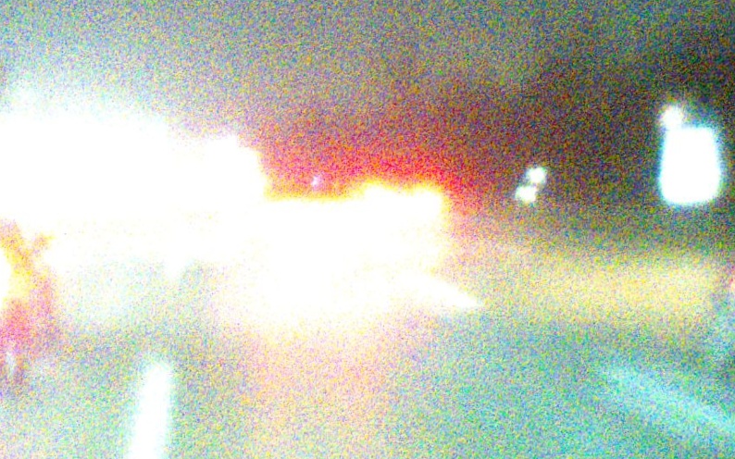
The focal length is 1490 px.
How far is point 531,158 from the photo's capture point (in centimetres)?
6910

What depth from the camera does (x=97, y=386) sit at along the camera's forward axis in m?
11.0

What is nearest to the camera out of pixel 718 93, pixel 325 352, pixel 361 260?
pixel 325 352

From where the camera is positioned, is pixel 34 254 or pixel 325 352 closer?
pixel 34 254

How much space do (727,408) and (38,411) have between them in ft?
15.1

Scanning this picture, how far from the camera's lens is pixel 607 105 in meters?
49.1

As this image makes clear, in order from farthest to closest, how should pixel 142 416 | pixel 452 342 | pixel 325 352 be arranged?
pixel 452 342, pixel 325 352, pixel 142 416

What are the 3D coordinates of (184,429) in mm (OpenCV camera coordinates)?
(-1132, 1180, 9226)

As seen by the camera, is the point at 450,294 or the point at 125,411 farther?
the point at 450,294

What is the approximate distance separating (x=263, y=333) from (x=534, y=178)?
55371 mm

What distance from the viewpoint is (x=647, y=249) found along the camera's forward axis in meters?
49.1

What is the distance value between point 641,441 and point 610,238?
40.6 metres

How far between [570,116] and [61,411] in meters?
40.6

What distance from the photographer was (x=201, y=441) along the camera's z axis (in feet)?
28.9

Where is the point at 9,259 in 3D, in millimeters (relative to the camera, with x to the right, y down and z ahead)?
(-2098, 172, 8679)

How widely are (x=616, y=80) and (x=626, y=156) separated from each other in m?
2.39

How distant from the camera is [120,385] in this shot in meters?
10.9

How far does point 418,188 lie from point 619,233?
43.3 feet

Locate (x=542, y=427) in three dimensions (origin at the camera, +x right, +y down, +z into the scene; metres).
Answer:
(1.10, 1.19, 9.56)

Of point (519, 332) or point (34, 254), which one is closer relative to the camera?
point (34, 254)

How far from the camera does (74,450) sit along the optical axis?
27.8 feet

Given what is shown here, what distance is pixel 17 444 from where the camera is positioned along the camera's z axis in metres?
8.51

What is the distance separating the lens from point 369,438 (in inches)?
352
